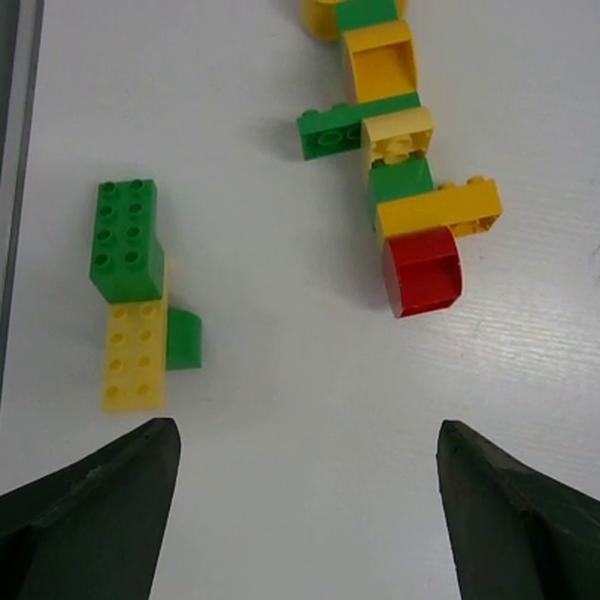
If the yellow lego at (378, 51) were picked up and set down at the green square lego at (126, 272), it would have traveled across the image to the left.
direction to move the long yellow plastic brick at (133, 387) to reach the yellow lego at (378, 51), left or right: right
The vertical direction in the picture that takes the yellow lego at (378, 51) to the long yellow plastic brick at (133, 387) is down.
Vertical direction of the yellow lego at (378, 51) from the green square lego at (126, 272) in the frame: up
